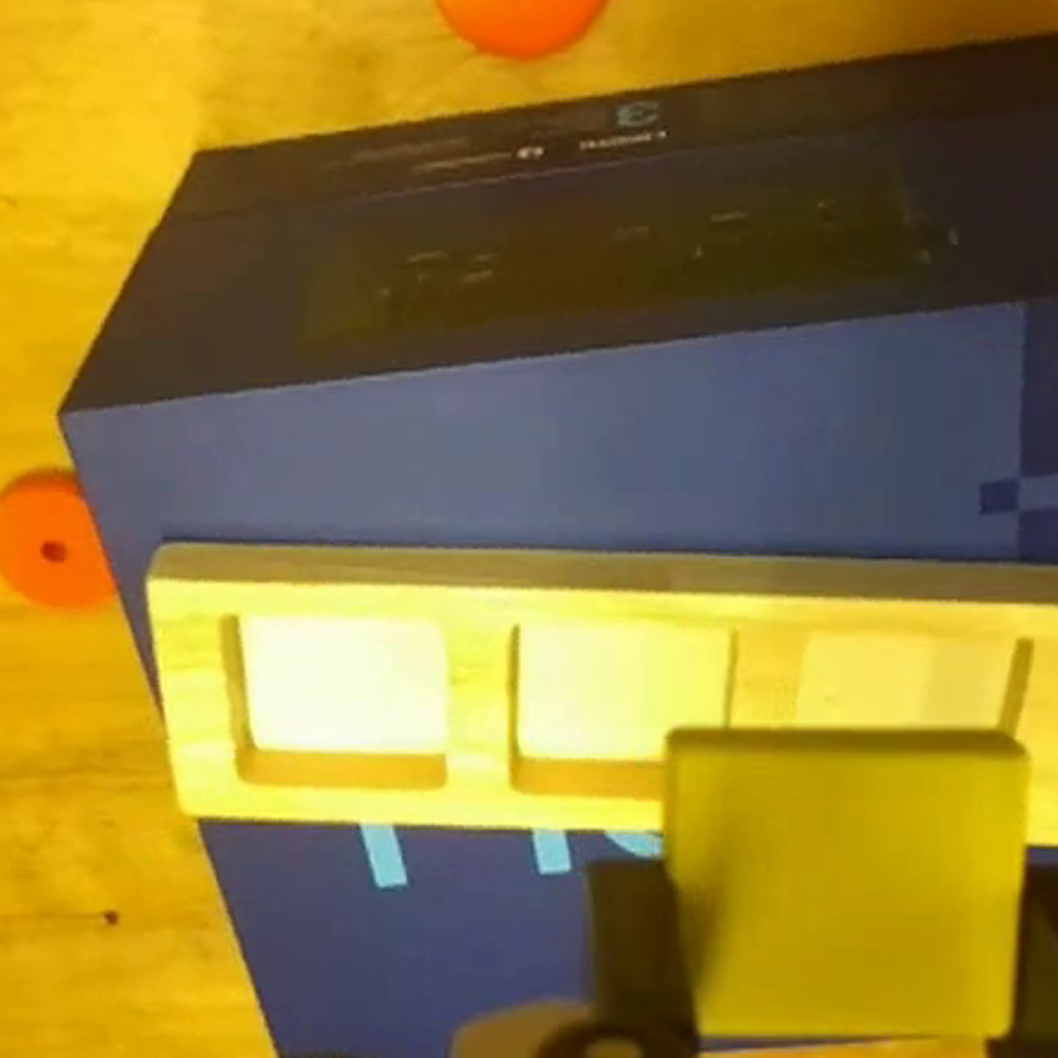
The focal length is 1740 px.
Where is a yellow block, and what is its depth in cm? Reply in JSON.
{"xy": [852, 871], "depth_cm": 16.2}
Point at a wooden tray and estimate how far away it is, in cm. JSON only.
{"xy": [479, 695], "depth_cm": 31.0}
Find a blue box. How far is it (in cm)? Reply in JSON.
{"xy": [640, 443], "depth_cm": 29.0}
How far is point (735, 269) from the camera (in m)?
0.30
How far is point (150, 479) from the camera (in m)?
0.30
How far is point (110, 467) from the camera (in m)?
0.30
